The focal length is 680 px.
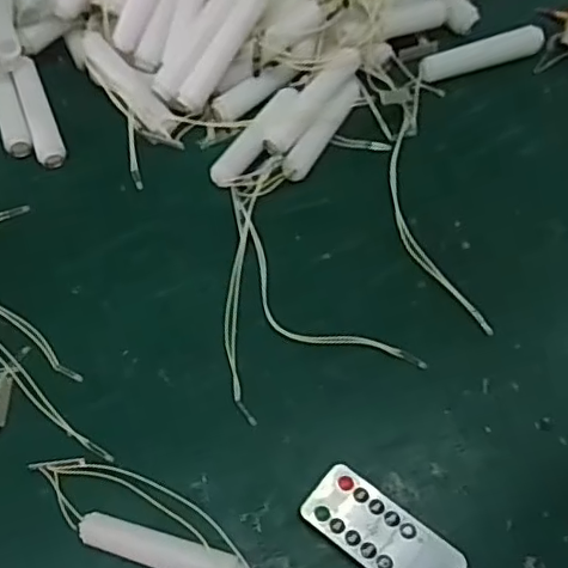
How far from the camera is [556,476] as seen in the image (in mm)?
390

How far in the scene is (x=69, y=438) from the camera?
14.72 inches

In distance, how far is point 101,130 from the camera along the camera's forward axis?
50.8cm

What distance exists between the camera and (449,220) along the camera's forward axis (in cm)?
47.9

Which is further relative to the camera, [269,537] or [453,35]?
[453,35]

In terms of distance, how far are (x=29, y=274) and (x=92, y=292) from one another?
0.145ft

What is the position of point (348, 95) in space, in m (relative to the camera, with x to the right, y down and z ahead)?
(0.043, -0.131, 0.517)

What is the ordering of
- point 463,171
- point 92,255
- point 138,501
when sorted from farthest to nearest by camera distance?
point 463,171
point 92,255
point 138,501

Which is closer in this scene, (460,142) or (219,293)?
(219,293)

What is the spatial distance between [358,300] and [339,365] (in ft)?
0.16

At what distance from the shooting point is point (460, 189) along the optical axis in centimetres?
49.3

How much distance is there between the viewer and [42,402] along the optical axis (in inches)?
15.17

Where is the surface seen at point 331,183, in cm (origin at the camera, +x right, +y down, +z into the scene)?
(3.1, -6.7, 49.1)

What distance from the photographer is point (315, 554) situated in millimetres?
354

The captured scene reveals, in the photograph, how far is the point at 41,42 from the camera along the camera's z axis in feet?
1.69

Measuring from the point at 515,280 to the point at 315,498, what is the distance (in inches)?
7.61

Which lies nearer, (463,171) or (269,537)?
(269,537)

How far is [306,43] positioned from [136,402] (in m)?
0.29

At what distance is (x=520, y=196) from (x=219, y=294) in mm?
214

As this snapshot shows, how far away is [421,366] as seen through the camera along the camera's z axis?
0.42m

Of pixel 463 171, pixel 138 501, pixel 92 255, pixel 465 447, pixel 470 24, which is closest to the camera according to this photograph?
pixel 138 501

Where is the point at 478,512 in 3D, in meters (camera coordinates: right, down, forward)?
(0.106, 0.125, 0.377)

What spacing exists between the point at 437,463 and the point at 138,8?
0.37 m
